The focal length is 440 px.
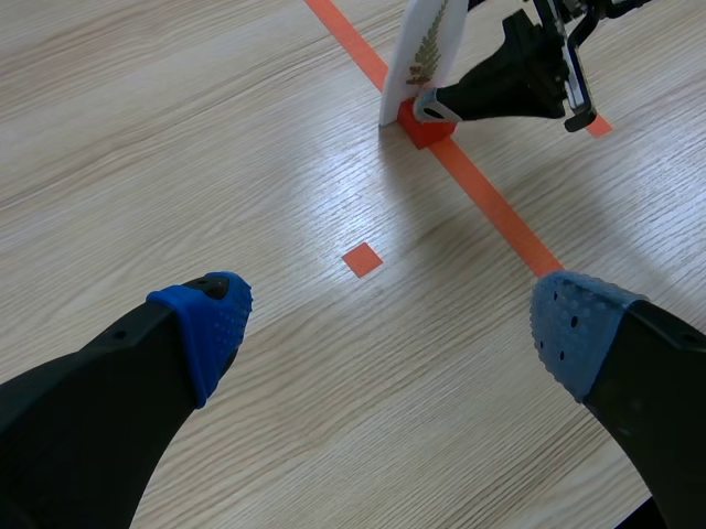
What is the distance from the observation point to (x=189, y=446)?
0.254m

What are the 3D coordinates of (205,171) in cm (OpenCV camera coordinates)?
(-11.1, -7.5, 31.7)

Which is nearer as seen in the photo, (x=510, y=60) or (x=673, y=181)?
(x=510, y=60)

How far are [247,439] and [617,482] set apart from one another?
0.709 ft

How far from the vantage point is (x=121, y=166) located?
31.8cm

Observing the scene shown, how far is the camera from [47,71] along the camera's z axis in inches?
13.73

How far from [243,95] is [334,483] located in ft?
0.944

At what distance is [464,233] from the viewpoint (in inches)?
11.82

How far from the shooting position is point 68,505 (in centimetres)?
6.8

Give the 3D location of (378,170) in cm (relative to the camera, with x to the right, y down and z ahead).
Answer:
(1.6, -7.5, 31.7)

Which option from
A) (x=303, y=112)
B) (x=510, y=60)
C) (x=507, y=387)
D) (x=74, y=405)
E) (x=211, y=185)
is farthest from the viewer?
(x=303, y=112)

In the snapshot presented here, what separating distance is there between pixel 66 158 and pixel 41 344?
0.141 meters

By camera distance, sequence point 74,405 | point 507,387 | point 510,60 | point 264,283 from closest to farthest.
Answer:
point 74,405
point 510,60
point 507,387
point 264,283

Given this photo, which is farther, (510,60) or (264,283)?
(264,283)

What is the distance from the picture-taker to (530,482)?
24.8cm

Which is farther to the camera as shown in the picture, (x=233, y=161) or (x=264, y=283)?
(x=233, y=161)

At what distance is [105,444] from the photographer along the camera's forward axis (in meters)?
0.074

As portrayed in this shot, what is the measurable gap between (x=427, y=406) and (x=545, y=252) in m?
0.132

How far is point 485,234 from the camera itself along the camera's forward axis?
30.0 cm

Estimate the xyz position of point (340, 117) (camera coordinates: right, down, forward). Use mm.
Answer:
(-13, -120, 334)

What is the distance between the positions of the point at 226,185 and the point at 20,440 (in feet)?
0.895

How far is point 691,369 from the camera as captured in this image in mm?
74

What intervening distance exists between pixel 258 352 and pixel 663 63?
1.296ft
